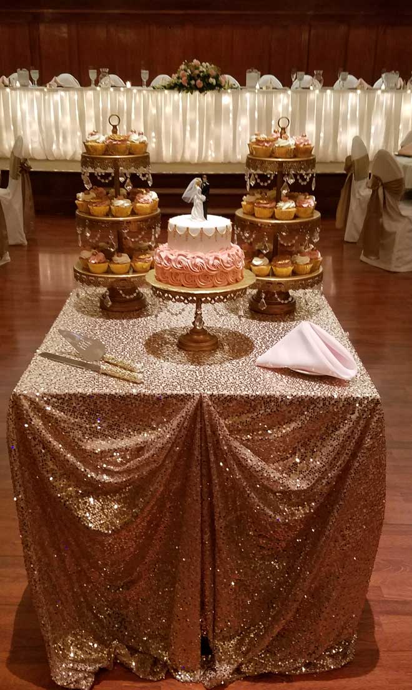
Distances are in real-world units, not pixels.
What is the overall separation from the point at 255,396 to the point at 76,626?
0.84m

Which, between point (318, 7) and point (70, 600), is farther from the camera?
point (318, 7)

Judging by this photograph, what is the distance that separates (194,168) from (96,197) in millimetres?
5558

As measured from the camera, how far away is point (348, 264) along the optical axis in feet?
19.5

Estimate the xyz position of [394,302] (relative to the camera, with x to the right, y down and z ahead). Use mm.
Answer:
(1336, -299, 5047)

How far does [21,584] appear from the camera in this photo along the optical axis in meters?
2.34

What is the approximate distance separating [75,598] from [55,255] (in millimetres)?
4470

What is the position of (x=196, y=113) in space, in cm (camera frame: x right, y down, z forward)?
(-9, -242, 744)

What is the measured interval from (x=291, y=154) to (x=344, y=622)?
4.78 feet

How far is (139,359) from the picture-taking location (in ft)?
6.58

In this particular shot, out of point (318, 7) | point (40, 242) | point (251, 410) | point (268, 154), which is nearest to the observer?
point (251, 410)

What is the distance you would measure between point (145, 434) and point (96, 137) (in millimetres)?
1098

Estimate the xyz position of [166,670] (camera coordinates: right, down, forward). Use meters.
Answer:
(-0.11, 0.92, 2.01)

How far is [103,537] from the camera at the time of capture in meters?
1.90

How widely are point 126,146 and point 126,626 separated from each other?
1513 mm

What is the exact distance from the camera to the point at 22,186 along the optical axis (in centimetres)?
643

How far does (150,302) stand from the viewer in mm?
2510

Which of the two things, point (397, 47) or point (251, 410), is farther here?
point (397, 47)

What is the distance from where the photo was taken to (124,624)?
2023 millimetres

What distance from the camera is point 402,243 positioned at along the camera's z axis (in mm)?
5746

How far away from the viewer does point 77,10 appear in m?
9.77

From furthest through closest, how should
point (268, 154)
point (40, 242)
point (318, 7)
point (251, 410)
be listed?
point (318, 7)
point (40, 242)
point (268, 154)
point (251, 410)

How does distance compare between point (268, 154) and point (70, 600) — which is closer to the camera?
point (70, 600)
